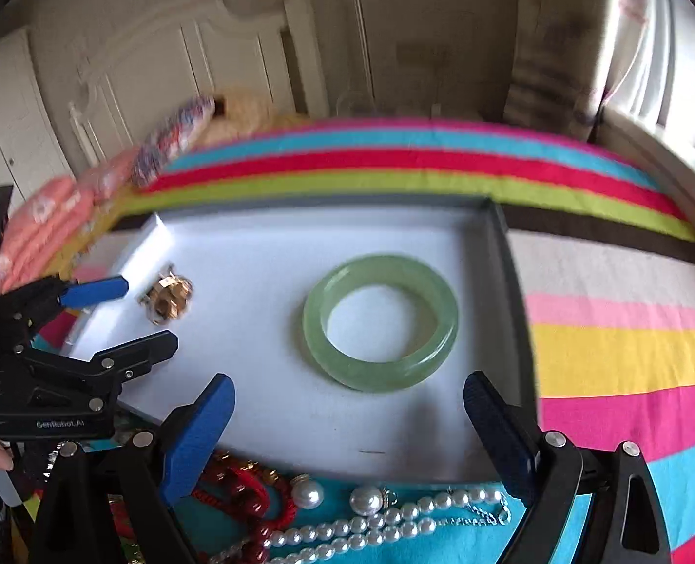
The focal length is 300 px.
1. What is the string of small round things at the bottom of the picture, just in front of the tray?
It is a string of white pearl-like beads.
2. Order point (209, 119) and point (361, 166) by distance to the camera: which is closest?
Point (361, 166), I think.
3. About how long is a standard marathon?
A marathon is about 42.2 kilometres long.
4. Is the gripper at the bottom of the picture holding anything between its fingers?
No, its two fingers are open and nothing is gripped between them.
5. Distance of the shallow grey tray @ (506, 267) from the lens?
Around 146 mm.
6. Tell me the distance from the camera to point (466, 292).
About 167 mm.
7. Need the farther of point (344, 389) and point (575, 241) from the camera.
Probably point (575, 241).
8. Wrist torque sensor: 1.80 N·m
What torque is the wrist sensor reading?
The wrist sensor reads 1.80 N·m.
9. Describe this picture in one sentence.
A shallow tray holding a green bangle and a small gold-coloured ornament sits on a brightly striped bedspread, with beaded jewellery in front of it and black and blue gripper fingers in view.
